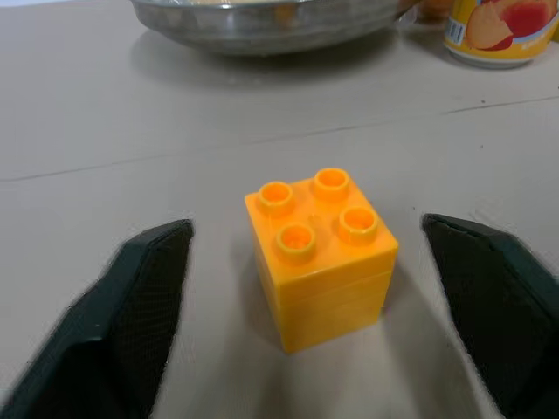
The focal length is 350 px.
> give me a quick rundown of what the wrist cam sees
An orange toy block with studs on top sits on a pale tabletop between two dark gripper fingers. Behind it are the lower part of a shiny metal bowl or pan and part of a yellow can with fruit pictured on it. A thin dark line runs across the table surface.
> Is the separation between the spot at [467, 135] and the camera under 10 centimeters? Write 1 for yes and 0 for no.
0
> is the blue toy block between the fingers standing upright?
The block between the fingers is orange, not blue, and it's upright with its studs facing up.
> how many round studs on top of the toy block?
Four studs
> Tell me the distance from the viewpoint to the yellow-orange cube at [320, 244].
8.9 centimeters
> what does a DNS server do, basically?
Translates domain names into IP addresses
